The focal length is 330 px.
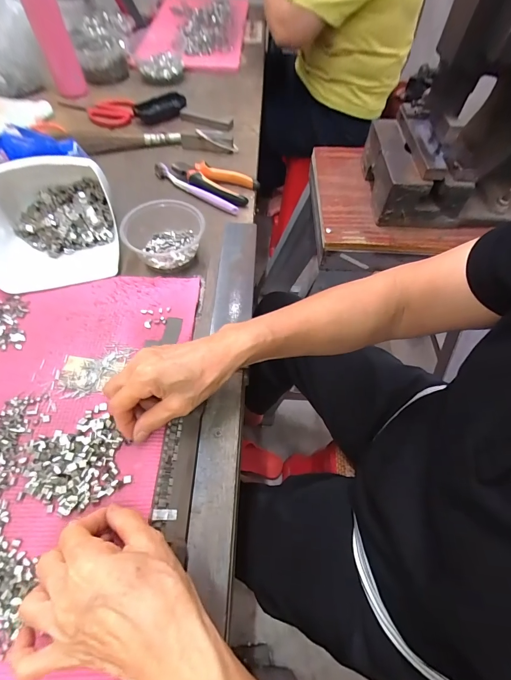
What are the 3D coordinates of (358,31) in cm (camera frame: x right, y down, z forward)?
(27.6, -82.5, 87.3)

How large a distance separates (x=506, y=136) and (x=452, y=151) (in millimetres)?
81

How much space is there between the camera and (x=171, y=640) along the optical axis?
0.632 ft

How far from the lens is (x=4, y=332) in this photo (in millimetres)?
380

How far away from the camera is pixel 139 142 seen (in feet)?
1.990

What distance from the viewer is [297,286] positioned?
1117mm

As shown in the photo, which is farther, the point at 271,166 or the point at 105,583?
the point at 271,166

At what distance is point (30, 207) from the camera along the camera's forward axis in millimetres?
457

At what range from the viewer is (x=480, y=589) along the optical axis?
0.688 feet

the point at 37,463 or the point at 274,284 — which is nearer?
the point at 37,463

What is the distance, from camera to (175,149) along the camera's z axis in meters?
0.621

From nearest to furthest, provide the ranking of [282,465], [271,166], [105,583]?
1. [105,583]
2. [282,465]
3. [271,166]

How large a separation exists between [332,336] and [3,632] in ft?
1.190

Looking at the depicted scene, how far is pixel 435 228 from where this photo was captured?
1.827 feet

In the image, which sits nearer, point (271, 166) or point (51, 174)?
point (51, 174)

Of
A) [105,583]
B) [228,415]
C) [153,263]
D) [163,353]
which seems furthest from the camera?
[153,263]

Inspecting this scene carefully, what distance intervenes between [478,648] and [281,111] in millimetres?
1236

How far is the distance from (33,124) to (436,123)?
2.383ft

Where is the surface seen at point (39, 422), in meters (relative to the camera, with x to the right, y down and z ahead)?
(-0.216, 0.083, 0.328)

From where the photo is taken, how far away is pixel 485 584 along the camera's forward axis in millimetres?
207

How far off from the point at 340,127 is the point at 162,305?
3.337ft

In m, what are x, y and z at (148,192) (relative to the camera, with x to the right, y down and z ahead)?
(-0.187, -0.258, 0.572)

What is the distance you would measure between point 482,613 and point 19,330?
49.1 cm
